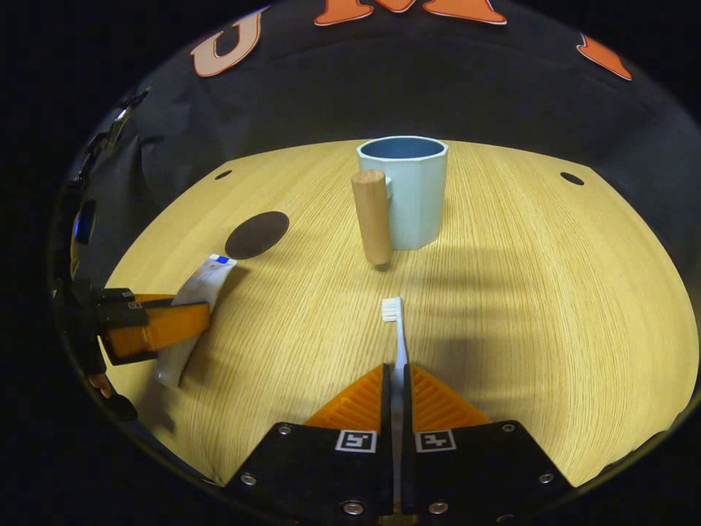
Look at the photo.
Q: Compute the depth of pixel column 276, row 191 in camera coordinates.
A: About 36.3 centimeters.
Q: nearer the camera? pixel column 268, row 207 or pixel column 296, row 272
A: Closer: pixel column 296, row 272
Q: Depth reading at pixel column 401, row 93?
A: Somewhere near 34.5 centimeters.
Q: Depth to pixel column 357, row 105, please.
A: Depth: 39.9 centimeters.
